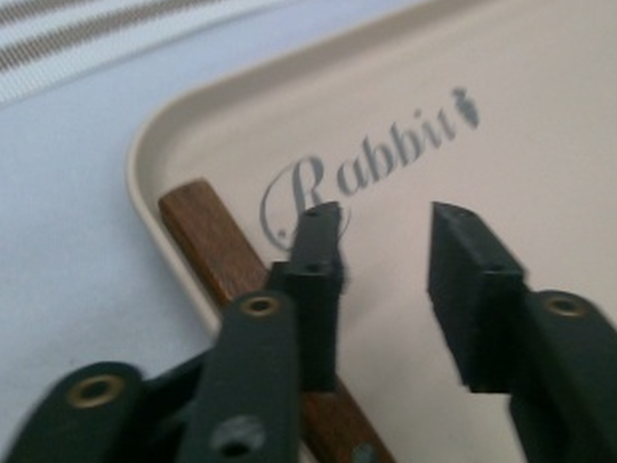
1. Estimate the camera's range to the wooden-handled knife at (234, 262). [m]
0.119 m
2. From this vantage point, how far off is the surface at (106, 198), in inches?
5.6 in
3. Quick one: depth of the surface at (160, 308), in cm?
12.6 cm
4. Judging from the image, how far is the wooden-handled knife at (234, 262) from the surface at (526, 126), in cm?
12.8 cm
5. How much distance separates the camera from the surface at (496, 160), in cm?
15.8 cm
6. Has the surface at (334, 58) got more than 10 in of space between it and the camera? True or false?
false
